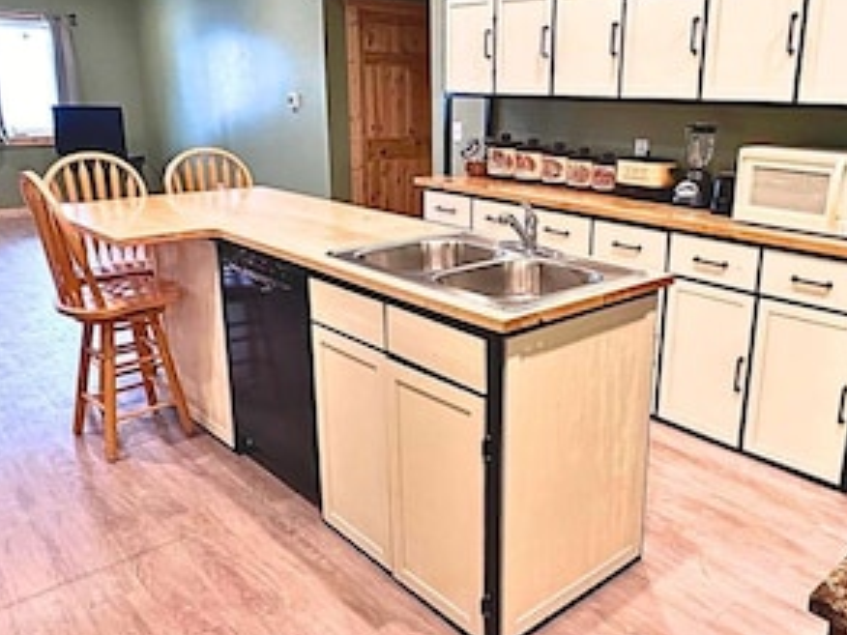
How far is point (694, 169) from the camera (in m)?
3.374
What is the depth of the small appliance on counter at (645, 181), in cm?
339.5
